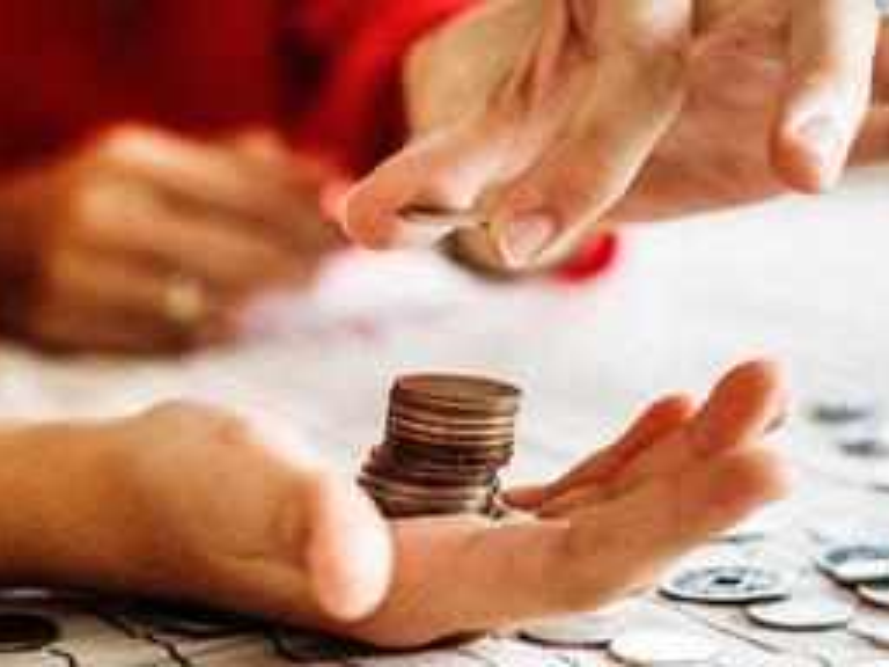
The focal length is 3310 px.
Along the camera's viewing axis, the spot at <734, 15> is 62.4 centimeters out.
As the crow flies, the silver coin at <727, 585> to the spot at <734, 15> is 10.8 centimeters.
The distance from the spot at <133, 352> to the spot at <5, 574> is 28.0 centimeters.
The camera is separated from the spot at <116, 297> by 89.6 centimeters.
In the comparison between the silver coin at <727, 585> and the spot at <133, 352>, the closer to the camera is the silver coin at <727, 585>.
The range from the camera to the spot at <5, 574> is 61.7 centimeters.
